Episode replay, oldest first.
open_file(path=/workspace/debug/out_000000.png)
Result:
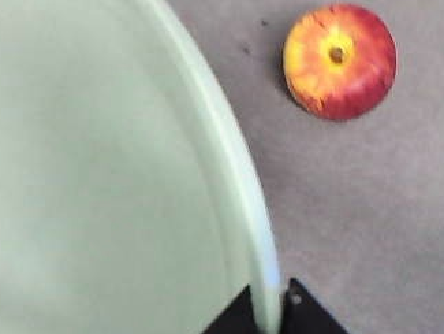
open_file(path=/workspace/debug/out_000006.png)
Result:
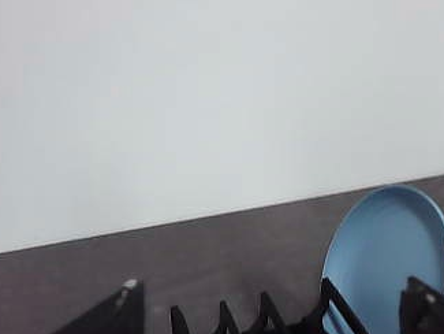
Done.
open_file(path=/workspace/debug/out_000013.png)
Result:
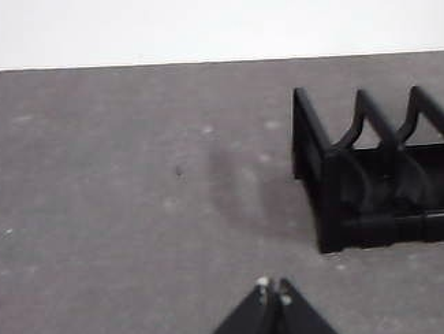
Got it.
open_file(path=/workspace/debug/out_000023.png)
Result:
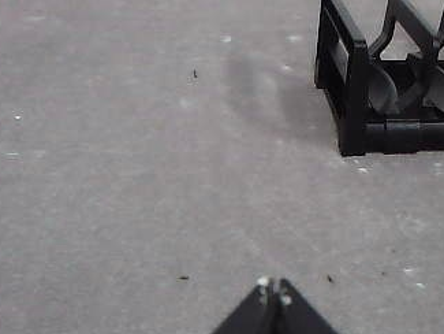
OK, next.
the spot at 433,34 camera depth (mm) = 393
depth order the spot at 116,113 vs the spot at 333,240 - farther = spot at 116,113
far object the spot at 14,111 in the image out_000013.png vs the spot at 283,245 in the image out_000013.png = spot at 14,111 in the image out_000013.png
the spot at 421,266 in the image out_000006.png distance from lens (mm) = 612
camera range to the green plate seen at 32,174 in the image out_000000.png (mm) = 186
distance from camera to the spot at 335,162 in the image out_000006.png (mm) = 976
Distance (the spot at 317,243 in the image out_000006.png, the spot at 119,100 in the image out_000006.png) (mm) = 339
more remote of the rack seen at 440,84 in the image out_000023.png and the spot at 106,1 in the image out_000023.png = spot at 106,1 in the image out_000023.png
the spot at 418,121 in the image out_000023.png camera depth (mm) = 406
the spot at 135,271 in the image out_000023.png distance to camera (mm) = 311
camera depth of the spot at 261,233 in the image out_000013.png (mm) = 452
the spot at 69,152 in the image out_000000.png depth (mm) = 173
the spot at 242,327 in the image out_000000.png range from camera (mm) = 106
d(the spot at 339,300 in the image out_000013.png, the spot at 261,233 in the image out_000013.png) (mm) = 89
